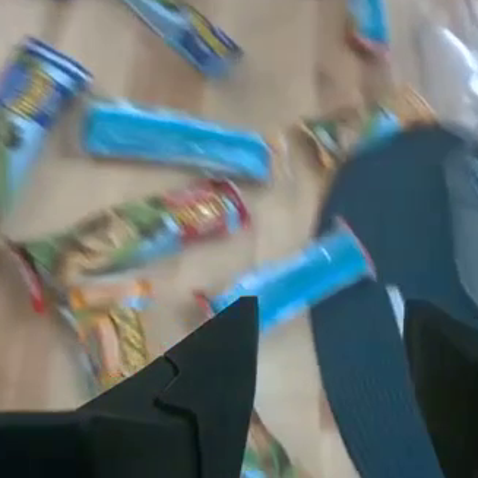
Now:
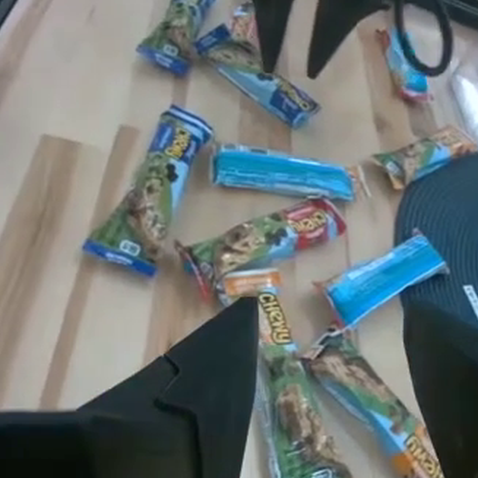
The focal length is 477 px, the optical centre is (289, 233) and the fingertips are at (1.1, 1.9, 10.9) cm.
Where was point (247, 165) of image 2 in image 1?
[130, 130]
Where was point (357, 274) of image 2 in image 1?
[255, 280]
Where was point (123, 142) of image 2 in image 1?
out of view
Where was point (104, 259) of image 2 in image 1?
out of view
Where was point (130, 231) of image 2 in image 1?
out of view
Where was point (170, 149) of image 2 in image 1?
[18, 103]
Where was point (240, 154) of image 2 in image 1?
[122, 114]
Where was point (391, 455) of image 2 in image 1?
out of view
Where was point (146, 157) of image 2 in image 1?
out of view
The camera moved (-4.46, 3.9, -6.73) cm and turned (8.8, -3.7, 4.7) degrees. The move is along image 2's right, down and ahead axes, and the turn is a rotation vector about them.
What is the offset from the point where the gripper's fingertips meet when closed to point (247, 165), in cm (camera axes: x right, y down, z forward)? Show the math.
Match in image 1: (130, 130)
Lens distortion: small
Corrected for the turn = (130, 130) rotated by (-8.8, 3.7, -4.7) degrees = (162, 217)
Shift in x = 162 − 247 = -85 px
Pixels from centre = 162 − 289 = -127 px
Depth = (focal length × move right − pixels from centre × move ahead) ÷ shift = (477 × (-4.46) − (-127) × (-6.73)) ÷ (-85) = (-2127.42 − 854.71) ÷ (-85) = -2982.13 ÷ (-85) = 35.1 cm
Right of the camera = (x − centre x) × depth ÷ focal length = (247 − 289) × 35.1 ÷ 477 = -3.1 cm
Down from the camera = (y − centre y) × depth ÷ focal length = (165 − 233) × 35.1 ÷ 477 = -5.0 cm
Offset = (right, down, depth) − fingertips = (-3.1, -5.0, 35.1) − (1.1, 1.9, 10.9) = (-4.2, -6.9, 24.2) cm
Would the fingertips close on that exact spot? no
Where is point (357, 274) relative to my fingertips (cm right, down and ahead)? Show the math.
Match in image 1: (255, 280)
Lens distortion: small
Corrected for the turn = (255, 280) rotated by (-8.8, 3.7, -4.7) degrees = (292, 357)
Shift in y = 357 − 274 = 83 px
Pixels from centre = 357 − 233 = 124 px
Depth = (focal length × move down − pixels from centre × move ahead) ÷ shift = (477 × 3.9 − 124 × (-6.73)) ÷ 83 = (1860.3 − (-834.52)) ÷ 83 = 2694.82 ÷ 83 = 32.5 cm
Right of the camera = (x − centre x) × depth ÷ focal length = (357 − 289) × 32.5 ÷ 477 = 4.6 cm
Down from the camera = (y − centre y) × depth ÷ focal length = (274 − 233) × 32.5 ÷ 477 = 2.8 cm
Offset = (right, down, depth) − fingertips = (4.6, 2.8, 32.5) − (1.1, 1.9, 10.9) = (3.5, 0.9, 21.6) cm
Would the fingertips close on that exact spot? no
